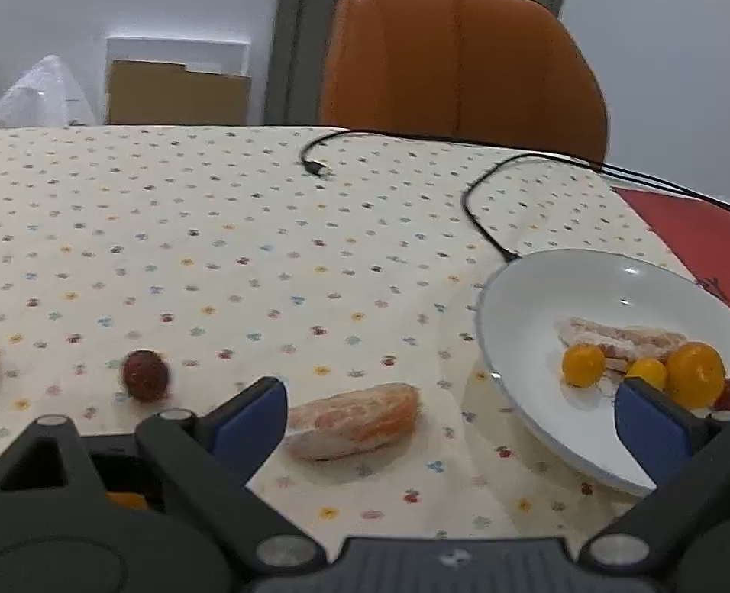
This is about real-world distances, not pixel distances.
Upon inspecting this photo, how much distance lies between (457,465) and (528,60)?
66.8 centimetres

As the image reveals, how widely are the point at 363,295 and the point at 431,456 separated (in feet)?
0.408

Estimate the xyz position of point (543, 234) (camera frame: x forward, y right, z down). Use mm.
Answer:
(456, 148, -51)

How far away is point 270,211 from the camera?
1.383 feet

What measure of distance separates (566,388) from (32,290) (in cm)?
32.7

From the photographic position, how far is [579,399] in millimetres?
300

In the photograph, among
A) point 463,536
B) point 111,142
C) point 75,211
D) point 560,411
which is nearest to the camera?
point 463,536

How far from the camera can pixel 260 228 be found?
0.402 meters

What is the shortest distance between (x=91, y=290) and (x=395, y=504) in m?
0.222

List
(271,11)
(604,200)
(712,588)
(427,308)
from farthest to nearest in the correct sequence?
(271,11) → (604,200) → (427,308) → (712,588)

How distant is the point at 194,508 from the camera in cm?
7.5

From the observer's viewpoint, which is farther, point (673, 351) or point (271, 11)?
point (271, 11)

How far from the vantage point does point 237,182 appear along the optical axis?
1.500 feet

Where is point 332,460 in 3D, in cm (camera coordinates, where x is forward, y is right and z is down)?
(25.7, -1.6, 7.6)

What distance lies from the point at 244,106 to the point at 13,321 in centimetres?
146.7

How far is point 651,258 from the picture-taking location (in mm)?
450

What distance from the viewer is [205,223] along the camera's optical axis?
0.399 m

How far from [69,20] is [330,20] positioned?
83.2cm

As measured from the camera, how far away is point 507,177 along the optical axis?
1.758 feet

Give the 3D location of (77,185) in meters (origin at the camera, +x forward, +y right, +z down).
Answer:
(0.419, -0.239, -0.084)

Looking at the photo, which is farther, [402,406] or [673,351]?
[673,351]

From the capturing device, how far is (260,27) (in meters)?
1.561

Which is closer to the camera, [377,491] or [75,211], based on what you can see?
[377,491]
